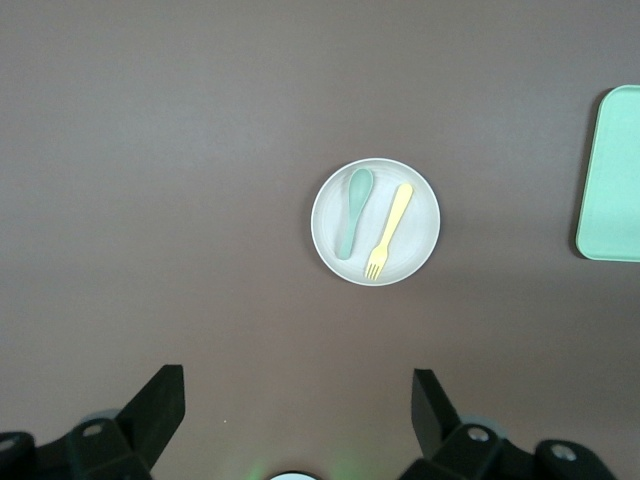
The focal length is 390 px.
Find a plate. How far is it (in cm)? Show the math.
Location: (412, 245)
Endpoints: (311, 222), (439, 222)
Apparent span = 439 - 311 = 128 px
True span ~ 20.1 cm
Depth = focal length * true span / apparent span = 390 * 20.1 / 128 = 61.2 cm
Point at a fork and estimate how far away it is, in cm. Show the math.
Location: (378, 255)
Endpoints: (369, 278), (409, 184)
Apparent span = sqrt((409 - 369)**2 + (278 - 184)**2) = 102 px
True span ~ 16.1 cm
Depth = focal length * true span / apparent span = 390 * 16.1 / 102 = 61.6 cm
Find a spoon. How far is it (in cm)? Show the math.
Location: (361, 182)
Endpoints: (338, 257), (365, 168)
Apparent span = sqrt((365 - 338)**2 + (257 - 168)**2) = 93 px
True span ~ 14.6 cm
Depth = focal length * true span / apparent span = 390 * 14.6 / 93 = 61.2 cm
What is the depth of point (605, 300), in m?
0.64
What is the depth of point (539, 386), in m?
0.67
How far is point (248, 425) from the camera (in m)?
0.69
